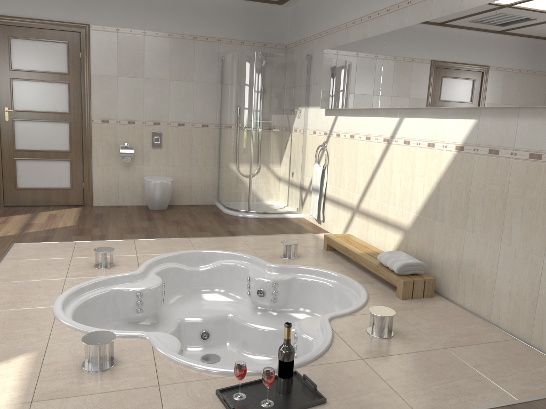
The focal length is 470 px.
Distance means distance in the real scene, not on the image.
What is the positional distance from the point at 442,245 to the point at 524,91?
119 cm

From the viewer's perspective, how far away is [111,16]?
5.51 m

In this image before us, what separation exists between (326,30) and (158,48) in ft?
6.79

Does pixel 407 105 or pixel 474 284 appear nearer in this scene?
pixel 474 284

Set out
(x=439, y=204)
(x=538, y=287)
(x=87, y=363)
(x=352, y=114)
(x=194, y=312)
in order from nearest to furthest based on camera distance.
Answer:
(x=87, y=363) → (x=538, y=287) → (x=439, y=204) → (x=194, y=312) → (x=352, y=114)

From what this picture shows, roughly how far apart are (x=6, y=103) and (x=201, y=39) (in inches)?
93.5

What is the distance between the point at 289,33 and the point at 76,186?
3311 millimetres

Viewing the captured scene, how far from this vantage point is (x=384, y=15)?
4004 millimetres

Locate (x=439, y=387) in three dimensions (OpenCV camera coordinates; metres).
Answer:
(0.76, 0.84, 2.15)

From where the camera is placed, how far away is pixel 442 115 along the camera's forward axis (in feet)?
10.8

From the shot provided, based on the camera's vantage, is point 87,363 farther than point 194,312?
No

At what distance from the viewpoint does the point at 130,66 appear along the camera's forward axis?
5673 mm

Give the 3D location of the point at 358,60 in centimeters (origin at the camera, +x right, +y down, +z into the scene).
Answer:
(77, -129, 426)

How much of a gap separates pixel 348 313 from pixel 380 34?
7.66ft

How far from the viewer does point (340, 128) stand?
479 cm

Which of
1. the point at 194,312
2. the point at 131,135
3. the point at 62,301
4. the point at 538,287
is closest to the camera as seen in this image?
the point at 538,287

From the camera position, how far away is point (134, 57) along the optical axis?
18.6 feet

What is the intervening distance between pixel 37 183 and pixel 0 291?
2918mm

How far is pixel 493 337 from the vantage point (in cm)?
270

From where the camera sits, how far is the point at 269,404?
76.3 inches

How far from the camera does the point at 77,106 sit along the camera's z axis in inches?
220

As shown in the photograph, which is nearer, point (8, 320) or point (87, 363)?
point (87, 363)

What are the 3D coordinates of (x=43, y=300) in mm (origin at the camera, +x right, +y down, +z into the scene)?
(-1410, 589, 2910)
